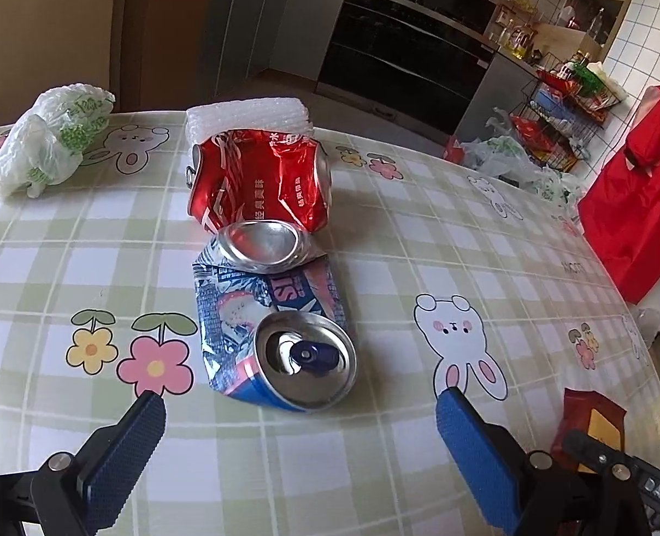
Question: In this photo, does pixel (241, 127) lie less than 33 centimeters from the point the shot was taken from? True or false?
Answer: True

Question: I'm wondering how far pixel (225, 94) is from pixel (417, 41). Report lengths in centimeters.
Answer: 112.2 centimeters

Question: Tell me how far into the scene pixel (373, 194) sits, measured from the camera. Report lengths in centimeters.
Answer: 32.6 centimeters

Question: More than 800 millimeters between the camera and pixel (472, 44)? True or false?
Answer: True

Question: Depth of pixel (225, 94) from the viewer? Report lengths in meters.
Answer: 1.427 meters

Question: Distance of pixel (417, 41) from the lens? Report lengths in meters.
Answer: 1.575 meters

